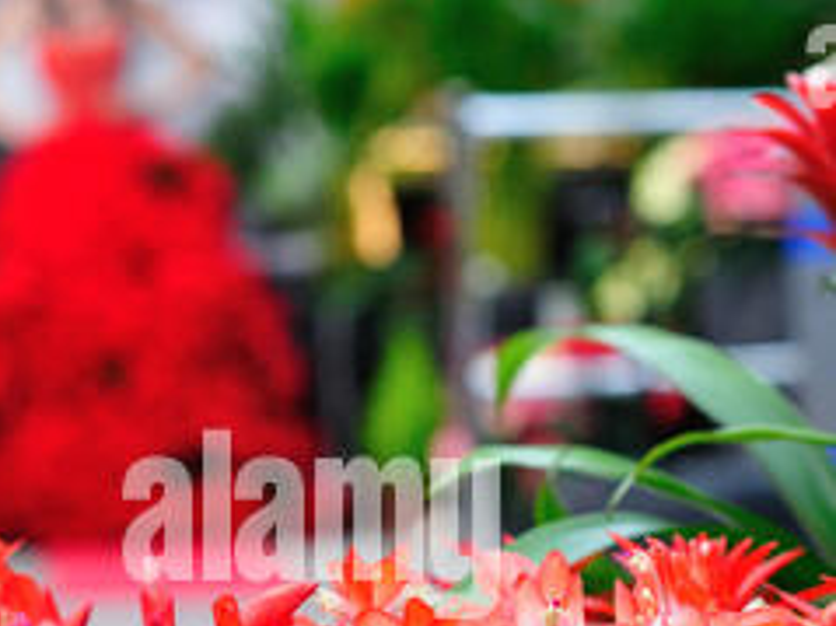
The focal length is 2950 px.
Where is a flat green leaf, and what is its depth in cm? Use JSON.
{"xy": [620, 477], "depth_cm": 142.2}
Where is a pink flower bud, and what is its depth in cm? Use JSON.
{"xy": [159, 613], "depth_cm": 114.0}
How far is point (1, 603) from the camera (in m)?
1.179
